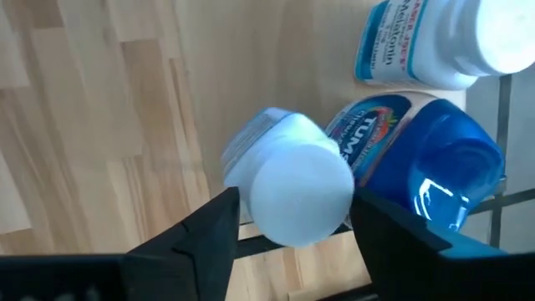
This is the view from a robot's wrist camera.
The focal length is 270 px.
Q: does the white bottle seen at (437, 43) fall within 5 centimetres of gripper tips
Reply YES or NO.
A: NO
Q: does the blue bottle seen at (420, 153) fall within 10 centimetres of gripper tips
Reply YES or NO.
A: YES
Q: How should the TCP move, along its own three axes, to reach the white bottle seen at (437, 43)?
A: right by 5.8 centimetres, up by 5.9 centimetres, forward by 2.5 centimetres
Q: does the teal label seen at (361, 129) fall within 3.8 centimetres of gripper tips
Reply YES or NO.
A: NO
